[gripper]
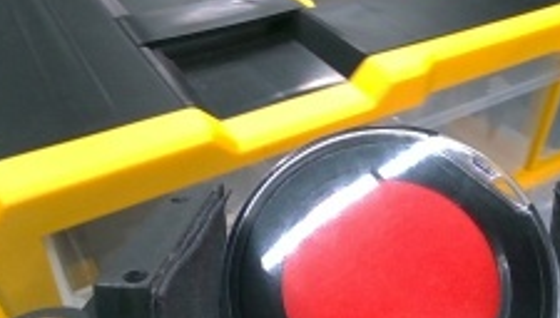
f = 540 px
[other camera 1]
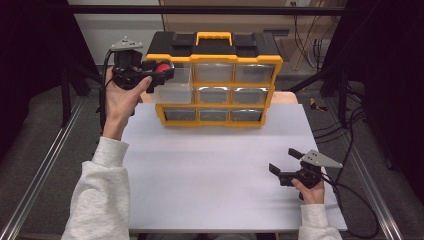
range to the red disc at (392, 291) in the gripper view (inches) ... 3.1
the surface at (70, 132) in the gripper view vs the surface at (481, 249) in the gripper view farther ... surface at (70, 132) in the gripper view
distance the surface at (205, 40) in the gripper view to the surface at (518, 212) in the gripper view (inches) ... 6.5
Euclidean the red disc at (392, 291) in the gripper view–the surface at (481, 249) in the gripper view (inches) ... 0.6
